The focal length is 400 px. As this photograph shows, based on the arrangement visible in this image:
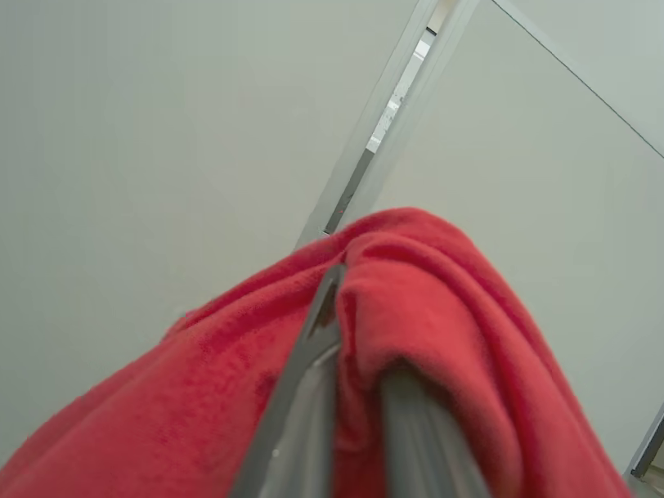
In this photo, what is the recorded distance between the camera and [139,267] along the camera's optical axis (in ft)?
1.970

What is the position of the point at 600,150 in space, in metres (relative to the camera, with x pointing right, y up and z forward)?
(0.541, 0.198, 0.786)

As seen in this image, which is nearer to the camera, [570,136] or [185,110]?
[185,110]

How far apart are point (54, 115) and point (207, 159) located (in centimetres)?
20.0

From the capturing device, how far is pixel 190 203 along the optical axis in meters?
0.602

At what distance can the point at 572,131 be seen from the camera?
0.758 meters

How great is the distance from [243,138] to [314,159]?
0.114 metres

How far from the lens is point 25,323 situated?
0.572m

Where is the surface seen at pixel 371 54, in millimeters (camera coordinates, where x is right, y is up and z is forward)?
(63, 310, 633)

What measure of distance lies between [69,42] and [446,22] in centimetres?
55.8

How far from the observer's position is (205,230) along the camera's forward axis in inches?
24.27

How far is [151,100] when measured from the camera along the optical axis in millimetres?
559

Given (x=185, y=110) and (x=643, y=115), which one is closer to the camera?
(x=185, y=110)

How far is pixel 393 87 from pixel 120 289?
52.8 cm

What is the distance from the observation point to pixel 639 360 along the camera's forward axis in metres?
0.940

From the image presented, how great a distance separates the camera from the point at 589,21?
0.720 m

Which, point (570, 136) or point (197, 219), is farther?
point (570, 136)
